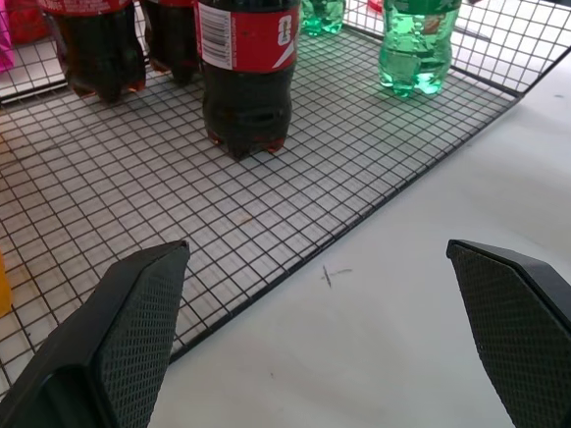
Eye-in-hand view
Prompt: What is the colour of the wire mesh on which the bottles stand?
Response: Black

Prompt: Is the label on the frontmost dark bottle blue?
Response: No, the label is red.

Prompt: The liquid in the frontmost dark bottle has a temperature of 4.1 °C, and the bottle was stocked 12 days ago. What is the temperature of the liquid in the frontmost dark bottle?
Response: 4.1 °C

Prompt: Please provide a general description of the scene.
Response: Several bottles, some holding dark liquid and others green, stand on a wire mesh rack that rests on a white surface. The tops of the bottles lie beyond the upper edge of the view. Two dark, textured gripper fingers appear at the lower left and right edges.

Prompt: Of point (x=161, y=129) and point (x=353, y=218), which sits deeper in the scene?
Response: Point (x=161, y=129)

